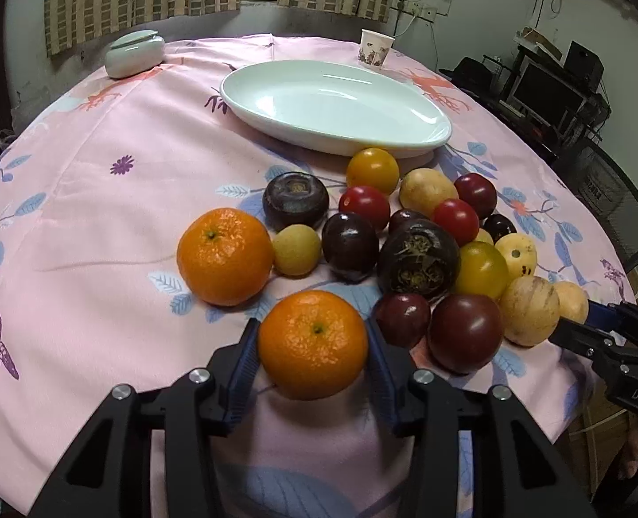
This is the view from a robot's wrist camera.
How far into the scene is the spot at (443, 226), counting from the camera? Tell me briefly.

6.0 inches, roughly.

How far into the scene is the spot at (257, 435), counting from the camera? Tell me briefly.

3.5 inches, roughly.

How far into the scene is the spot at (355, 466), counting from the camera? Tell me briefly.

3.3 inches, roughly.

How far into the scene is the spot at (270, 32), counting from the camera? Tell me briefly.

33.9 inches, roughly.

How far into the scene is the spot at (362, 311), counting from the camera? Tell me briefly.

5.4 inches, roughly.

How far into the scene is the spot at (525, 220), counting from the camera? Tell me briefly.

8.7 inches, roughly.

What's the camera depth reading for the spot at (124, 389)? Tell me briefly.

Close to 2.5 inches.

